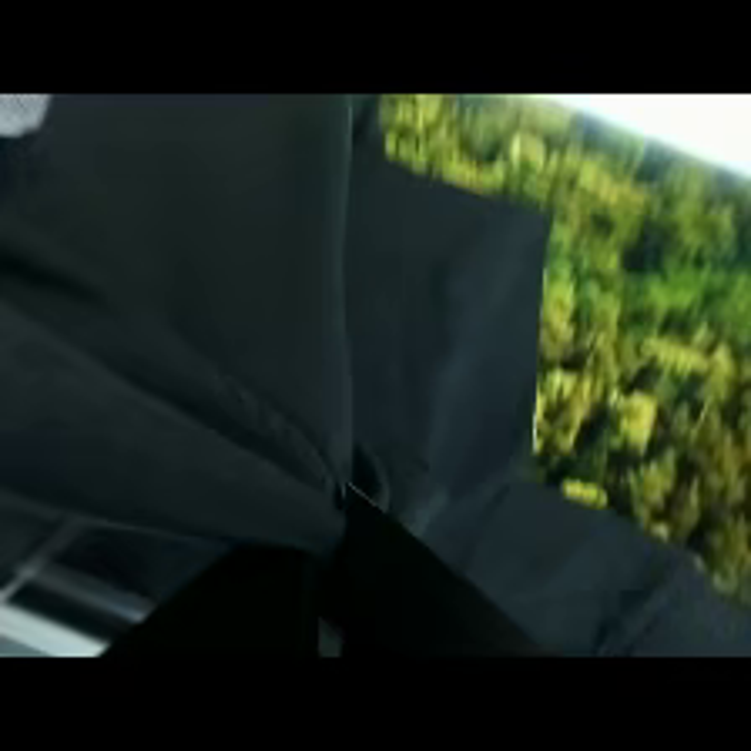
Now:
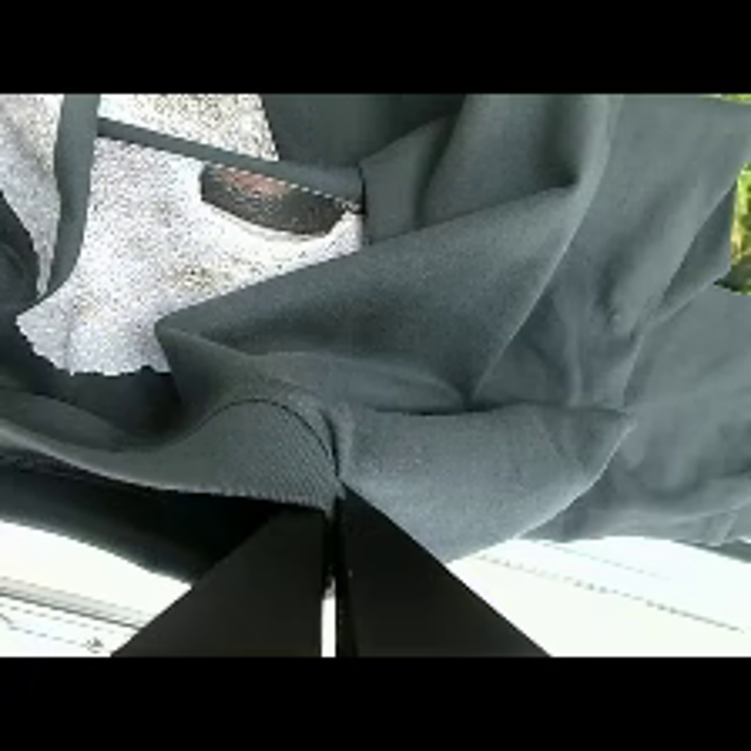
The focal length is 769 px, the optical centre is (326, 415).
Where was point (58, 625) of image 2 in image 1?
out of view
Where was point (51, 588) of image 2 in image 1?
out of view
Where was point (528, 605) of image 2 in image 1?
out of view
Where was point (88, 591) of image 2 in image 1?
out of view
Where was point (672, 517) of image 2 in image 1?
out of view
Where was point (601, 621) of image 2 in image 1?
out of view
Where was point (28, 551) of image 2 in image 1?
out of view
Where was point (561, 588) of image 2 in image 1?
out of view
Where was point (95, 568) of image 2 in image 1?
out of view
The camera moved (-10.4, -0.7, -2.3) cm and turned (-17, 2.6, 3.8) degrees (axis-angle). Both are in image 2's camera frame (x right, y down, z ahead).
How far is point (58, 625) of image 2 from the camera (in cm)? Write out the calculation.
Same point in image 1: out of view, so can't triangulate
Estimated depth ≈ 39.2 cm
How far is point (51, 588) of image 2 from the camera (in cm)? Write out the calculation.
Same point in image 1: out of view, so can't triangulate
Estimated depth ≈ 38.2 cm
